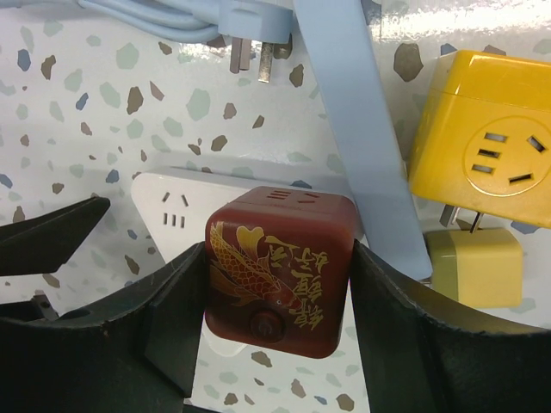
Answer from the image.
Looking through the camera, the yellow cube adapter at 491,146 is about 128 mm away.
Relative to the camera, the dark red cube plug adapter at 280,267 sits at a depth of 122 mm.
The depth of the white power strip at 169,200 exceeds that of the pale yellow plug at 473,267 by 40 mm.
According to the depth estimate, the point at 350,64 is 147 mm from the camera.
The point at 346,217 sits 131 mm from the camera.
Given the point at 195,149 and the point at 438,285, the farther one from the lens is the point at 195,149.
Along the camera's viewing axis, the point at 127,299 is 86 mm out.
